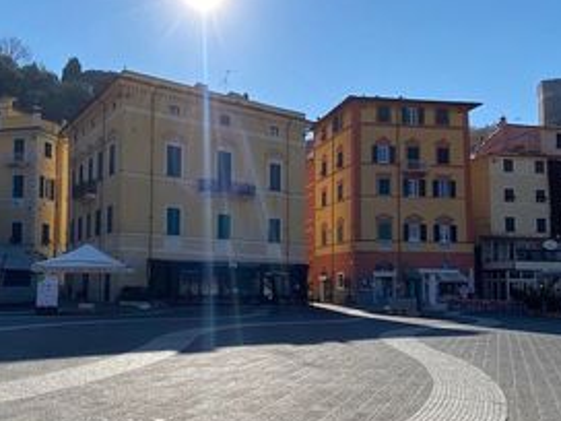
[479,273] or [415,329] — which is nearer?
[415,329]

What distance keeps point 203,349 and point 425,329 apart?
10.7 meters

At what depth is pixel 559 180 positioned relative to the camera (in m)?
49.0

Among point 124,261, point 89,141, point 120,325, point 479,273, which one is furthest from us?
point 479,273

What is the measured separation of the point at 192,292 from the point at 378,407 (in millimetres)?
25835

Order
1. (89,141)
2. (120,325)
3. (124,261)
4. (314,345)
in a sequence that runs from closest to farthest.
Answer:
(314,345), (120,325), (124,261), (89,141)

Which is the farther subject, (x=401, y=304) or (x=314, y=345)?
(x=401, y=304)

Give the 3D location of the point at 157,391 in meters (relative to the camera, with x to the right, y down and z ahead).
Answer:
(-1.71, 2.52, 7.99)

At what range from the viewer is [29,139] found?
133 feet

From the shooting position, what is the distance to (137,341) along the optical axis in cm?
1405

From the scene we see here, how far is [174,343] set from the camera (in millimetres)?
13961

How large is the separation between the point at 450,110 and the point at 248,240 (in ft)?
63.4

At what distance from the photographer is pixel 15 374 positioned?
856 cm

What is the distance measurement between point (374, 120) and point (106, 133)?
19.5m

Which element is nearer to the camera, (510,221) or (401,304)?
(401,304)

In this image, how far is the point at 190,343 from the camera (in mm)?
14189

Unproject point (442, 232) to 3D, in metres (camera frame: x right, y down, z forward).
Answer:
(11.14, 1.68, 43.47)

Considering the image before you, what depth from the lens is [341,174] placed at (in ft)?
150

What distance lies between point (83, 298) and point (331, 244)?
68.7 ft

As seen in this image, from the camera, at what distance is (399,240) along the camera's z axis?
141ft

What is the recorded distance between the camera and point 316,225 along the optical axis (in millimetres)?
50619

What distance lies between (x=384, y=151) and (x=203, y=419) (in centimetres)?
3881

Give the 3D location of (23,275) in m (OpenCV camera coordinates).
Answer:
(-12.91, 3.28, 28.59)
